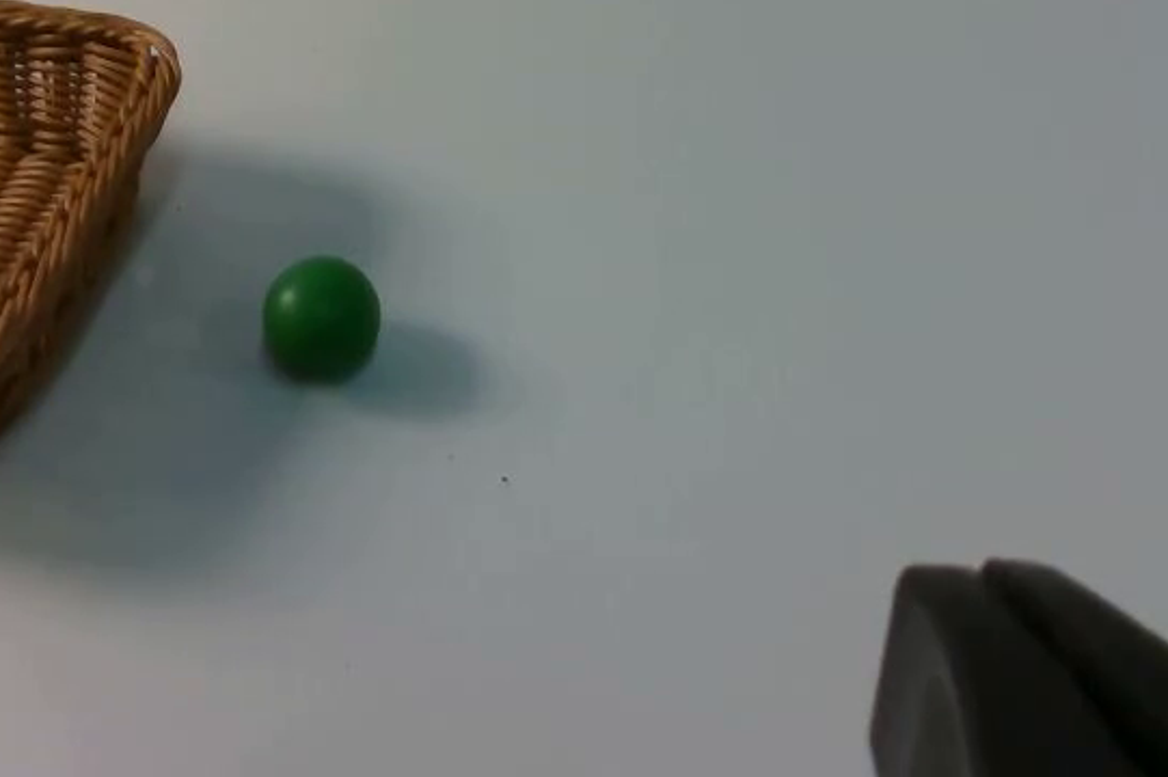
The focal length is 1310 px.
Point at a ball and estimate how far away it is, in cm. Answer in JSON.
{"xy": [322, 320], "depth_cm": 47.1}
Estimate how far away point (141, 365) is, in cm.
50.2
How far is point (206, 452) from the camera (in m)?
0.47
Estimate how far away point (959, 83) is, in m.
0.61
